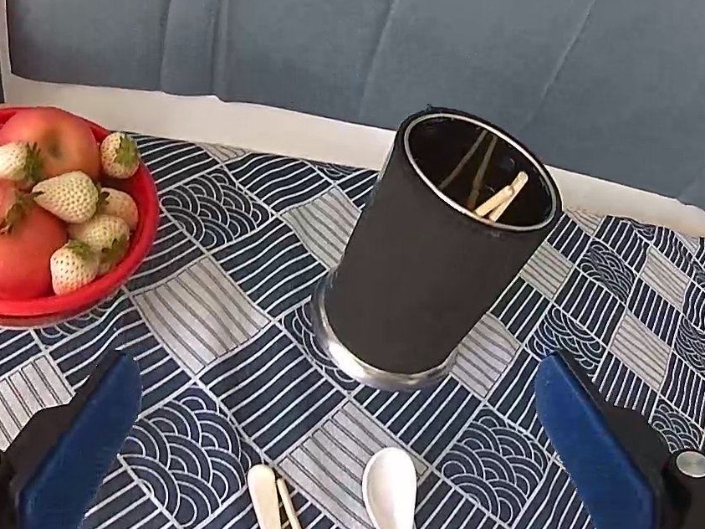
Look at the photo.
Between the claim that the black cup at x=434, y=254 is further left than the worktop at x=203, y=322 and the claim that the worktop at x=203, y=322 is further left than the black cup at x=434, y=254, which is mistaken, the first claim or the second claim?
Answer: the first claim
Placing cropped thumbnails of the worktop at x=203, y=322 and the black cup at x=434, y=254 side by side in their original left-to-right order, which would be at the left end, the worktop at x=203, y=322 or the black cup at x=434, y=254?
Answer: the worktop
